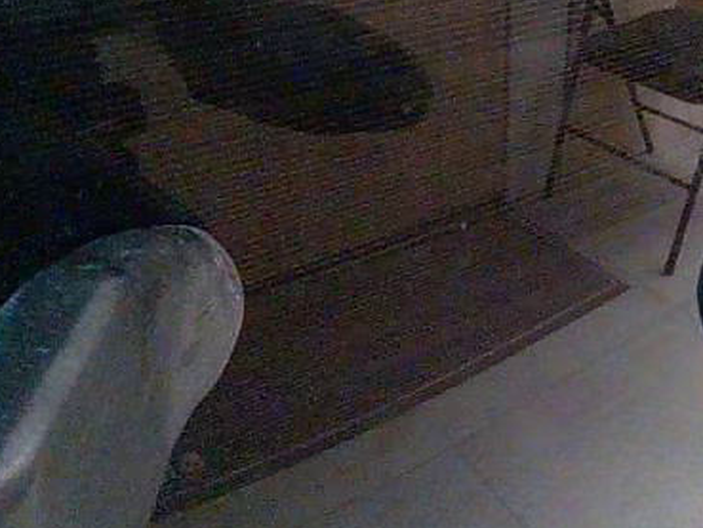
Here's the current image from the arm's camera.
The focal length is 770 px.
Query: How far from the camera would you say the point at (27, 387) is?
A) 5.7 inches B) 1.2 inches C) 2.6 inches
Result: C
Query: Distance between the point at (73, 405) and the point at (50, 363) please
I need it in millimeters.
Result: 4 millimeters
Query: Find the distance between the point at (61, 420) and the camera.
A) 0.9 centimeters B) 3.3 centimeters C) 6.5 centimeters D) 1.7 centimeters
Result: C
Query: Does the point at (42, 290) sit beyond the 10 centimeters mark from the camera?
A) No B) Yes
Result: A
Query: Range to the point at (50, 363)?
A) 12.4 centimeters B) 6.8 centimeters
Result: B
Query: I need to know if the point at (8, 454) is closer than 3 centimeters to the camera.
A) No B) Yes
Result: A
